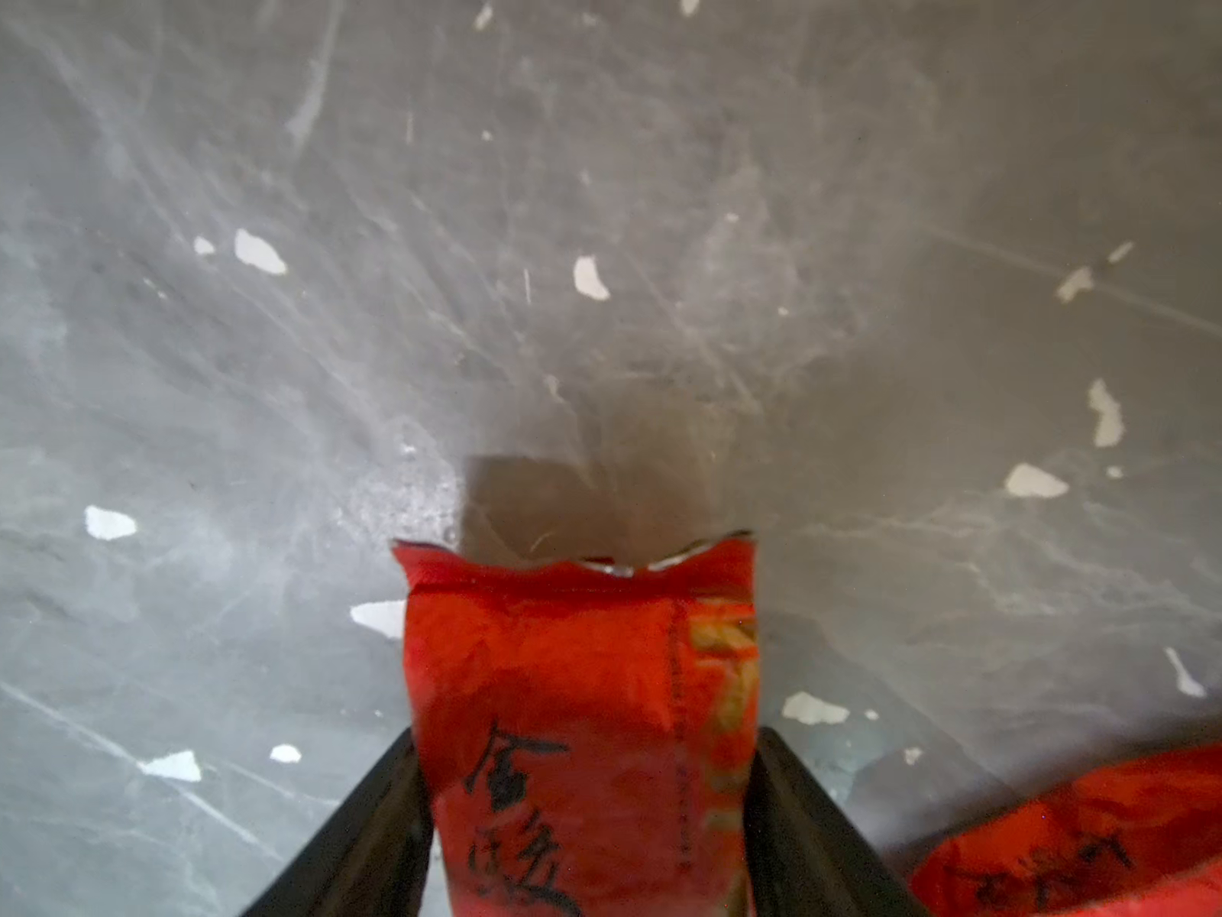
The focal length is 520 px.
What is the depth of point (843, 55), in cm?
7.3
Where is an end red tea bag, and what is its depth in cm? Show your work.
Position in the image: (618, 753)
Opposite edges: (414, 734), (755, 725)
Apparent span = √((755 − 414)² + (734 − 725)²) = 341 px
True span ≈ 5.1 cm
Distance from the camera = focal length × true span ÷ apparent span = 520 × 5.1 ÷ 341 = 7.8 cm
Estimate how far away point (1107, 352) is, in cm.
8.1
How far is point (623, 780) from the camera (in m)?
0.075
